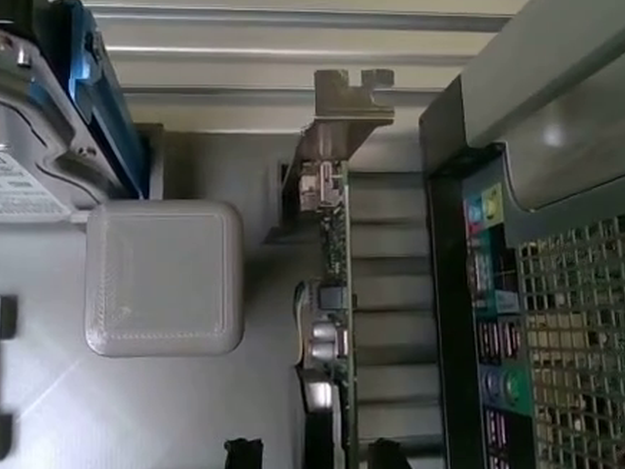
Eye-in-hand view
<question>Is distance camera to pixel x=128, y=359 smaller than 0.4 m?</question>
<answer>yep</answer>
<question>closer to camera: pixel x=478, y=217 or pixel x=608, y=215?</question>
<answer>pixel x=608, y=215</answer>
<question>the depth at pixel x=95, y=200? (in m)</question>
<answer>0.190 m</answer>
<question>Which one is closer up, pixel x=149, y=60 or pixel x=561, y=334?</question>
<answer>pixel x=561, y=334</answer>
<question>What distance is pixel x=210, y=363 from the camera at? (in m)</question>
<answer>0.234 m</answer>
